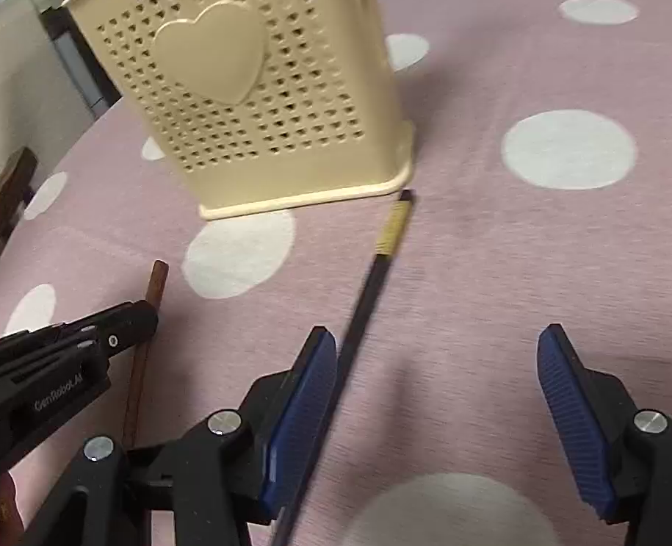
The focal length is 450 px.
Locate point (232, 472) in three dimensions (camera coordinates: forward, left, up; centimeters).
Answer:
(7.7, 2.1, -3.7)

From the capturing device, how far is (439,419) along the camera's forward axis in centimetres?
15.1

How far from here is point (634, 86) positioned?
21.5cm

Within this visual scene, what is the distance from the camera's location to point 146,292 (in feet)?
0.825

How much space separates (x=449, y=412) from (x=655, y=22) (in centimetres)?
33.9

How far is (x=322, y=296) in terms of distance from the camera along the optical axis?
204mm

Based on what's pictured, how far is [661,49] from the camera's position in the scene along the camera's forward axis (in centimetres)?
22.8

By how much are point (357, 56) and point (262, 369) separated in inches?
5.41

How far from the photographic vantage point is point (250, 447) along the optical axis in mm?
83

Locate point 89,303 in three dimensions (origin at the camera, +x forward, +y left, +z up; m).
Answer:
(0.267, 0.165, -0.024)

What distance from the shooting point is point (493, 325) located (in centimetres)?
16.5

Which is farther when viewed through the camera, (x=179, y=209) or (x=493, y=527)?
(x=179, y=209)

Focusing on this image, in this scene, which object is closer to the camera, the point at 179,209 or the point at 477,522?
the point at 477,522

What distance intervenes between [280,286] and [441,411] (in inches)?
3.90

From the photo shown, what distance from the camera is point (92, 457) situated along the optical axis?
0.073 m

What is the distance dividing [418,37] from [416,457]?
0.321m

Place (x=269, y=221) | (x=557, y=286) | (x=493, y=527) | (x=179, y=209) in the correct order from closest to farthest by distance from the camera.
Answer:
1. (x=493, y=527)
2. (x=557, y=286)
3. (x=269, y=221)
4. (x=179, y=209)

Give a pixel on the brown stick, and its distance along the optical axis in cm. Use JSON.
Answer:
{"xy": [137, 383], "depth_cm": 21.1}
